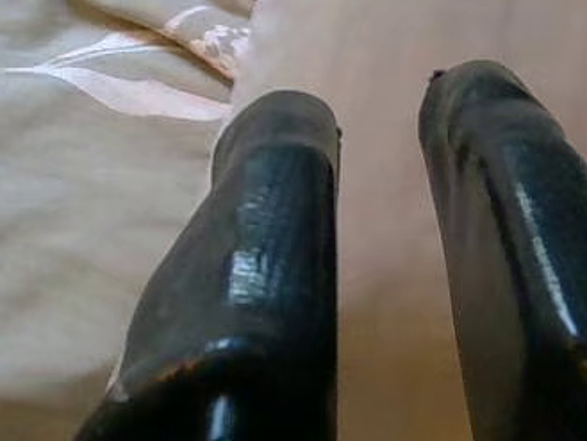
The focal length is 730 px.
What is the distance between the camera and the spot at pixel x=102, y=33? 33.1 centimeters.
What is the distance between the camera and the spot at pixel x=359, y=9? 20.0 centimeters.
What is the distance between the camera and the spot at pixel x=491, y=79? 9.0 centimeters.
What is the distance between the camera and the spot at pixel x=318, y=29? 20.3 centimeters.
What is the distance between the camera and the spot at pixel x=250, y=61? 21.3 centimeters.
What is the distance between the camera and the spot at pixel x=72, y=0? 34.0 centimeters.
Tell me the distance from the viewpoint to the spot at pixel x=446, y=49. 18.6 centimeters.
